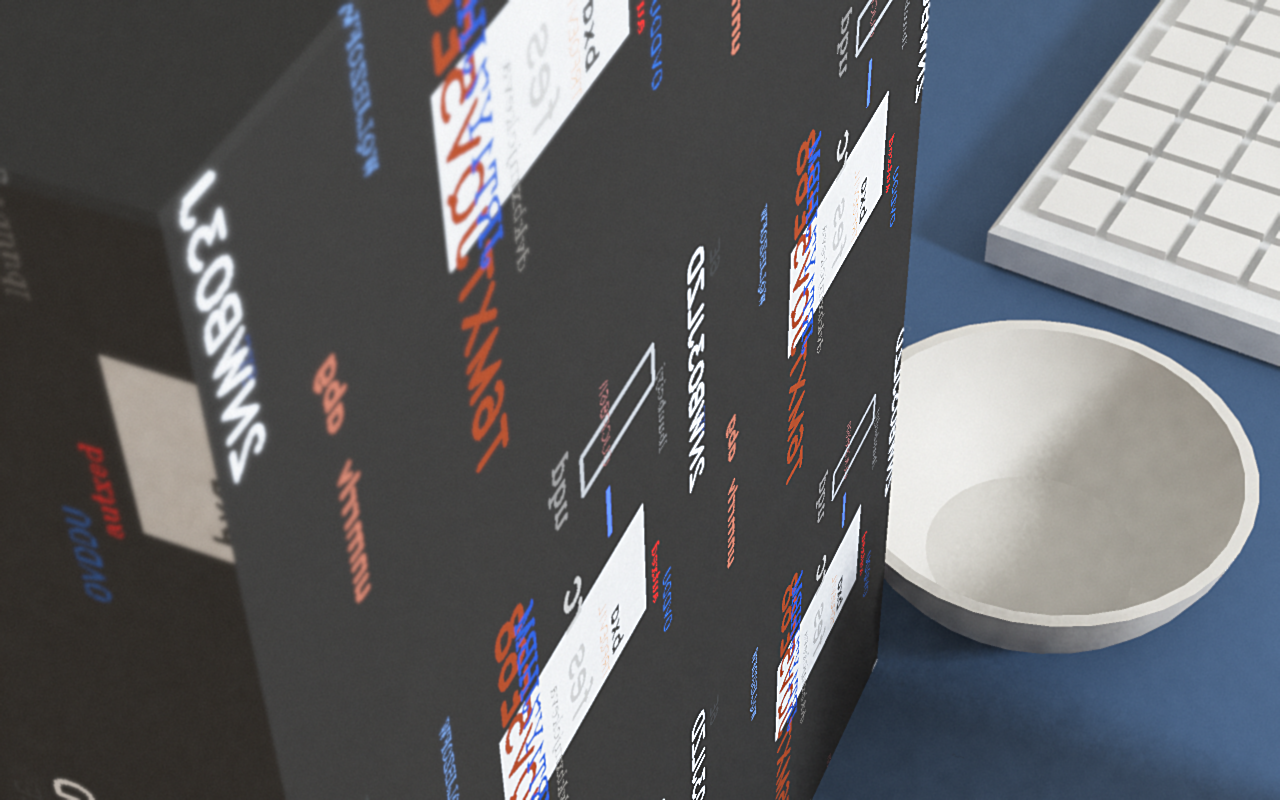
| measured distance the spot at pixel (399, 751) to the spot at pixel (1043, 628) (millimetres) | 250 |
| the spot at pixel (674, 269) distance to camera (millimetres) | 304 |
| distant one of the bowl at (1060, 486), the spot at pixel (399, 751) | bowl at (1060, 486) |
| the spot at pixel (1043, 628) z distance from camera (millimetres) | 483 |
